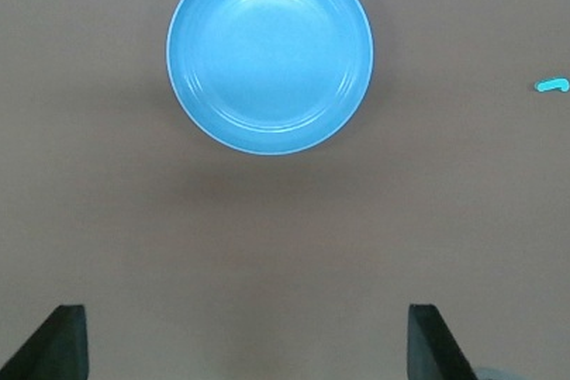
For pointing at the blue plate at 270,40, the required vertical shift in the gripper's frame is up.
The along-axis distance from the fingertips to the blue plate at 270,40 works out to 38.5 cm.
